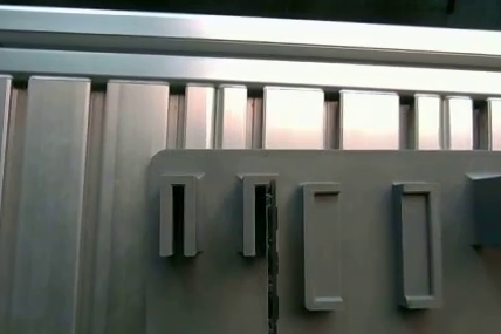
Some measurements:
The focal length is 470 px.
(1) The grey plastic holder @ (418, 220) width? I need it in m.
Solution: Around 0.021 meters.
(2) What depth would a depth sensor at the camera report for the grey plastic holder @ (418, 220)? I need it in m.
Solution: Around 0.219 meters.
(3) What's the overall length of the grey plastic holder @ (418, 220)? I need it in m.
Solution: Around 0.058 meters.
